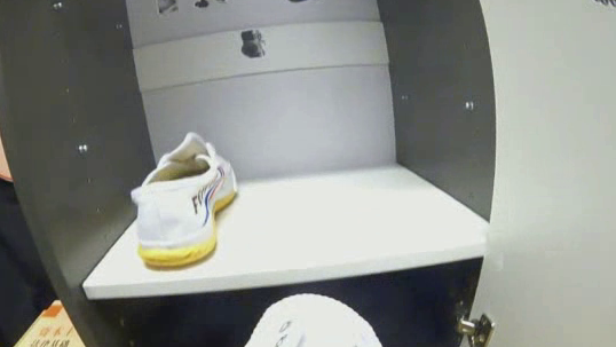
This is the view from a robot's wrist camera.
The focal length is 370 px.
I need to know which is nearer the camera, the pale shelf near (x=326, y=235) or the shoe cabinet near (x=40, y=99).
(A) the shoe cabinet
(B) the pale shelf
A
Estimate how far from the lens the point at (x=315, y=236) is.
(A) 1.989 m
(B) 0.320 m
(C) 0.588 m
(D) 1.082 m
B
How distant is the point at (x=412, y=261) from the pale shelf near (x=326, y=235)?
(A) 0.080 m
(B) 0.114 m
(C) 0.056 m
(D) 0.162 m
A
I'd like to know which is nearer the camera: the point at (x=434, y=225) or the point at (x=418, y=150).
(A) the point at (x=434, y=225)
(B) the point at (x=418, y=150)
A
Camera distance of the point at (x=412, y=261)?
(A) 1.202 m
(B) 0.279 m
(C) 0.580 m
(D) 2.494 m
B
